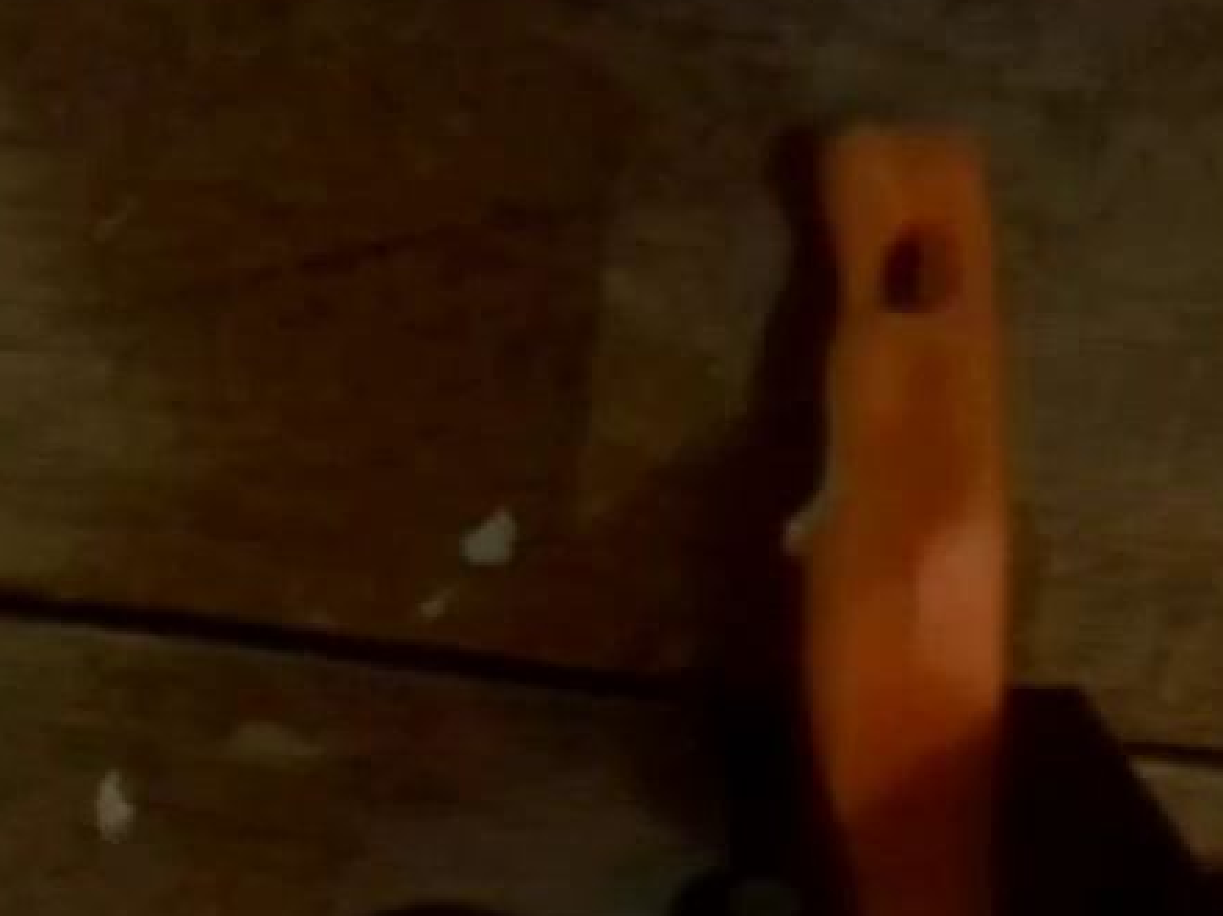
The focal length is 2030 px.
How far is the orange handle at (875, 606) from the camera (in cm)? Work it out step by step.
True span ~ 1.5 cm
Endpoints: (803, 606), (1005, 606)
Apparent span = 1005 - 803 = 202 px
Distance from the camera = focal length * true span / apparent span = 2030 * 1.5 / 202 = 15.1 cm
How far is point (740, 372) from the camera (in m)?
0.17
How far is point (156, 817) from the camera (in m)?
0.18
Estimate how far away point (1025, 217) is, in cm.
17.0
